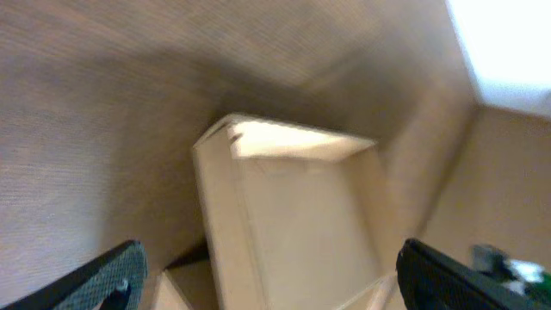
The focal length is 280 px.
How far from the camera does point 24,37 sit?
0.12 m

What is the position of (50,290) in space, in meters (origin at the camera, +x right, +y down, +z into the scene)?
(-0.050, 0.030, 0.062)

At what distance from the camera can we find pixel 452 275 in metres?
0.07

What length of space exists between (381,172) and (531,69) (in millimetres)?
444

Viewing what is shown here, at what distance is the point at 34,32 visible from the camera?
0.12 meters

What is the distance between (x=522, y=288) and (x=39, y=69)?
1.752ft

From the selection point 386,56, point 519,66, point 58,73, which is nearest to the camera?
point 58,73

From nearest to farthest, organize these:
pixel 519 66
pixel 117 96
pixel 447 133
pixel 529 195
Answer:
pixel 117 96, pixel 519 66, pixel 447 133, pixel 529 195

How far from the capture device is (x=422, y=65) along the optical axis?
1.313 feet

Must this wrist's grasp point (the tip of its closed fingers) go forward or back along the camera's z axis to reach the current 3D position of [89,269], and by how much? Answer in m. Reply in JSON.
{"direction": "back", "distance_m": 0.024}

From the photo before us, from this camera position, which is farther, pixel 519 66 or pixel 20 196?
pixel 519 66

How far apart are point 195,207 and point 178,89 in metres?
0.09

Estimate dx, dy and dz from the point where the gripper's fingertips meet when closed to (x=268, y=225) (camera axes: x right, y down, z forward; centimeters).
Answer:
(-0.5, 1.6, 10.5)

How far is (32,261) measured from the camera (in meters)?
0.15

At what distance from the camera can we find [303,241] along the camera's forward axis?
0.22 m

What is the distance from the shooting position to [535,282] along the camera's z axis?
0.38 metres

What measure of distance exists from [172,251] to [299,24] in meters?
0.20

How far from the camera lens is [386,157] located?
434 millimetres

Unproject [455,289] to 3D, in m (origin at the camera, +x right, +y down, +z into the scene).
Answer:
(0.043, 0.032, 0.066)

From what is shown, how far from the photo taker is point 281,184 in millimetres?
229

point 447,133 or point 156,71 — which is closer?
point 156,71

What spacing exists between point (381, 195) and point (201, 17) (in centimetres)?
23.8

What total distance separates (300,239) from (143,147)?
13.2cm

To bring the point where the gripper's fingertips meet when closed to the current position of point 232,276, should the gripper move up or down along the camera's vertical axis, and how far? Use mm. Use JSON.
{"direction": "down", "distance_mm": 33}

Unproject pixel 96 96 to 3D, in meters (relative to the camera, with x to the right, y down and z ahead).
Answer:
(-0.092, -0.031, 0.142)

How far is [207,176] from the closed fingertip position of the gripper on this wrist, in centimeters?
8.9

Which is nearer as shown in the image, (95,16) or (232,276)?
(95,16)
